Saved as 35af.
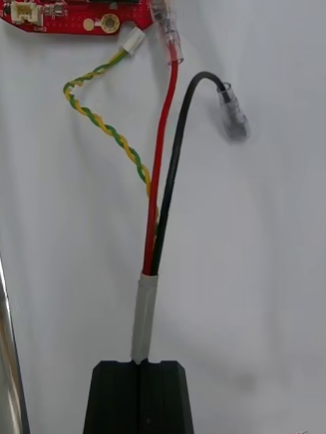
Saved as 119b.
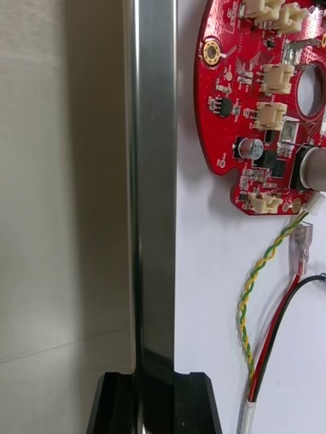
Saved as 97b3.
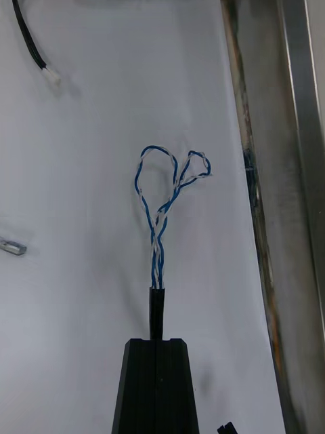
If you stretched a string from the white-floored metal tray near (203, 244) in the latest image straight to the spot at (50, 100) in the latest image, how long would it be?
~103 mm.
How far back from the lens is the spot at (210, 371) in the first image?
~171 mm.
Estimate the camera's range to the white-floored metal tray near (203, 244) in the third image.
~139 mm.
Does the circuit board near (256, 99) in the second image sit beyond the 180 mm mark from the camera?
No.
